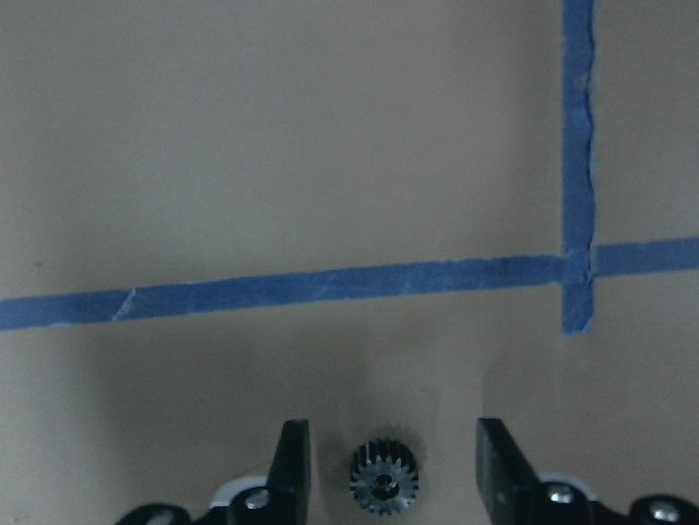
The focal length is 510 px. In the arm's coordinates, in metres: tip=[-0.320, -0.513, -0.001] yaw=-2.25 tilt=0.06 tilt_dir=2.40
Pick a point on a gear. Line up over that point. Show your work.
Gear: pixel (384, 477)
Going straight down, the gripper lands at: (390, 437)
Gap right in the picture: about -0.002 m
Gap up in the picture: about -0.013 m
Picture right, in the arm's axes = (cos(yaw), sin(yaw)) = (cos(-2.25), sin(-2.25)) = (-0.628, -0.778)
Picture up, in the arm's axes = (-sin(yaw), cos(yaw)) = (0.778, -0.628)
Move = gap right * picture right + gap up * picture up = -0.002 * (-0.628, -0.778) + (-0.013) * (0.778, -0.628) = (-0.009, 0.010) m
Goal = tip + move = (-0.320, -0.513) + (-0.009, 0.010) = (-0.329, -0.503) m
Length of the move = sqrt((-0.009)^2 + 0.010^2) = 0.013 m
Already lined up (within 0.02 m)? 0.013 < 0.02, so yes
